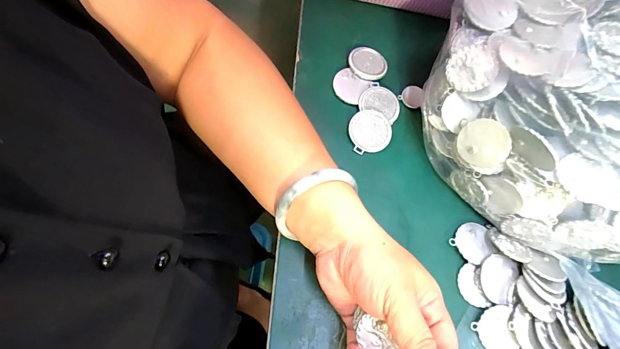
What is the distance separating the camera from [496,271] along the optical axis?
0.290 meters

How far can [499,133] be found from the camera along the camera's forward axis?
0.251 m

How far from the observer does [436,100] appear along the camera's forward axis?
28.7 cm

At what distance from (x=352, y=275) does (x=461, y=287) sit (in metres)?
0.127

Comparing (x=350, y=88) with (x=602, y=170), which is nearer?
(x=602, y=170)

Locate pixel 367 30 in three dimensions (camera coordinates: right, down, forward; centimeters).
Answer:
(6.1, -15.3, 36.4)

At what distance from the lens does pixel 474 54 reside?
0.266m

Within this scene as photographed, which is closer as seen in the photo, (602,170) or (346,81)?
(602,170)

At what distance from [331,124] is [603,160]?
20.7 centimetres

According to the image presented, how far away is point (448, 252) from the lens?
0.297 metres

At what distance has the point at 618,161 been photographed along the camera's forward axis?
23.8 cm

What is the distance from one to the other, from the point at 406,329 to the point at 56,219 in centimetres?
19.0

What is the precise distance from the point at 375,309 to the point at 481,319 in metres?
0.125

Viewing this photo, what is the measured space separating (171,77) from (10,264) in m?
0.176

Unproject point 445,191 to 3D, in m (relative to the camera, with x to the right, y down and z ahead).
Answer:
(0.125, 0.016, 0.315)

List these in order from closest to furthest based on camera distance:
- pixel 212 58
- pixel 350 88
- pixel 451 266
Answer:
pixel 212 58, pixel 451 266, pixel 350 88

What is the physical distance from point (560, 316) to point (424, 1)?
31.6 centimetres

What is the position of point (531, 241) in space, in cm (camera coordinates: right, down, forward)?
(19.2, 5.8, 29.6)

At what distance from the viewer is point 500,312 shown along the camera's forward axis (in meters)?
0.276

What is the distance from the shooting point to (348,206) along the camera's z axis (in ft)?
0.795

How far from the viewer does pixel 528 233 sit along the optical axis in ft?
0.947

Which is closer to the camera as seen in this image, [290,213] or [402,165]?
[290,213]

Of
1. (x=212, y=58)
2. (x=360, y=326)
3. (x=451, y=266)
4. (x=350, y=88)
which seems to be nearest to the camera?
(x=360, y=326)
